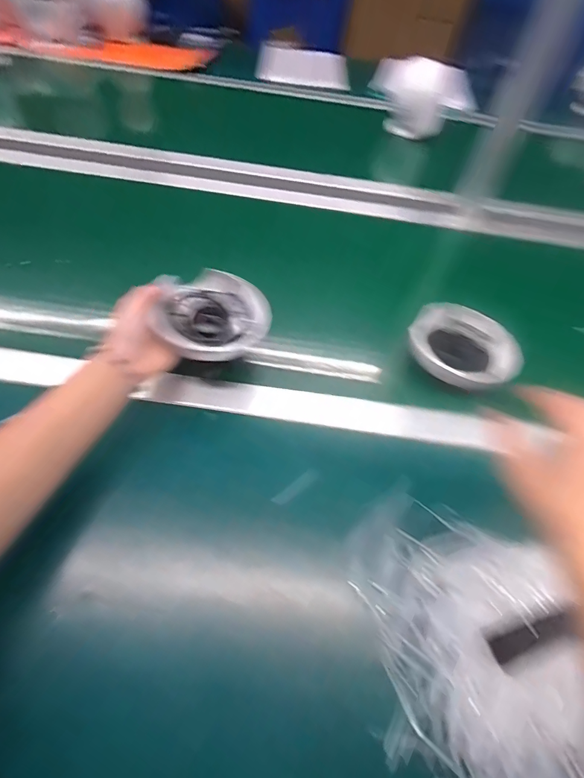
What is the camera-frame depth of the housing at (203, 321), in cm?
42.6
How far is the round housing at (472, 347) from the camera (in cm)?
47.3
